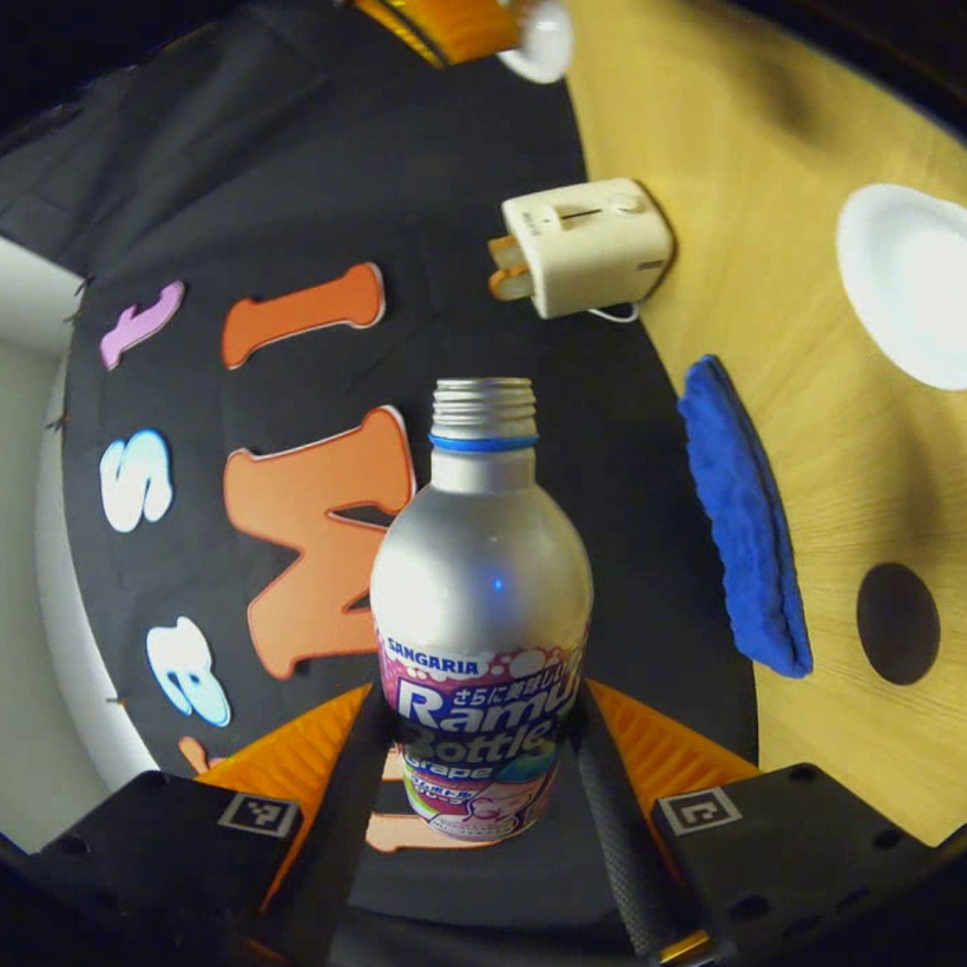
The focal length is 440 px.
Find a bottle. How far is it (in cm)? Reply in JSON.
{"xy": [480, 592], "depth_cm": 9.4}
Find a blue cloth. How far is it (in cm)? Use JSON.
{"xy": [732, 475], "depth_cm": 38.4}
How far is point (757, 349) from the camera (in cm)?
29.7
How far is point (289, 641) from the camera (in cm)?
54.8
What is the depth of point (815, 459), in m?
0.260
